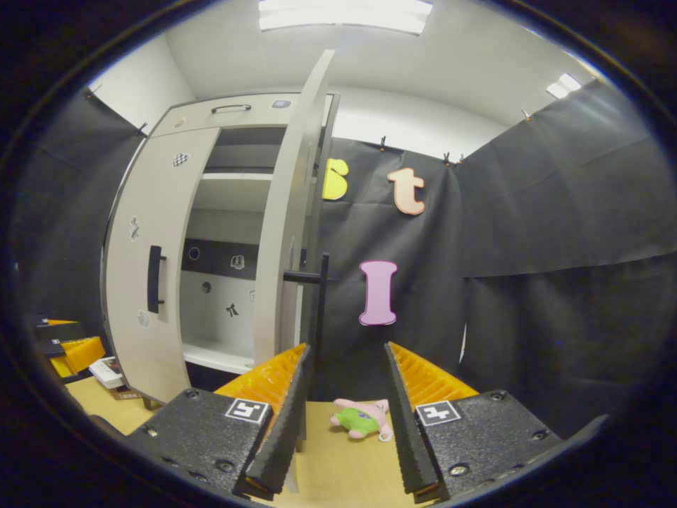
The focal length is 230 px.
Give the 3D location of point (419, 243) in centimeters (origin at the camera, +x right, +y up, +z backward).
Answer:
(36.3, 5.7, -96.8)

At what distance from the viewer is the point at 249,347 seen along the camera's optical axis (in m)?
0.660

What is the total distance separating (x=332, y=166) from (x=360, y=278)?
0.606 metres

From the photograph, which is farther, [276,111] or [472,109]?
[472,109]

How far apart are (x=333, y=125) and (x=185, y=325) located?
0.837m

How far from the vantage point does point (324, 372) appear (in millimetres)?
870

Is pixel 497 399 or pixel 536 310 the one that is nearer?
pixel 497 399

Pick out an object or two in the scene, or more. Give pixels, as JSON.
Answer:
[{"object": "wooden floor", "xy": [332, 458]}]

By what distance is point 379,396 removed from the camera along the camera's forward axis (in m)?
0.879

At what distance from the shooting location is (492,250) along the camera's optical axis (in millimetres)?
760

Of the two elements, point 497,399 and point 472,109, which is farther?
point 472,109

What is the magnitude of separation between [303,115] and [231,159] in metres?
0.543

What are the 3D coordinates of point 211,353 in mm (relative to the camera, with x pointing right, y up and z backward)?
(-351, -304, -489)

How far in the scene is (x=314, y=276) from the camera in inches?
6.69

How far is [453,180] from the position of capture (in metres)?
1.017

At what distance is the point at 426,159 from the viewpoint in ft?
3.470

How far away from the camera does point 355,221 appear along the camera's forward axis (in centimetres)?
97.2

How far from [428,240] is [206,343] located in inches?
40.36
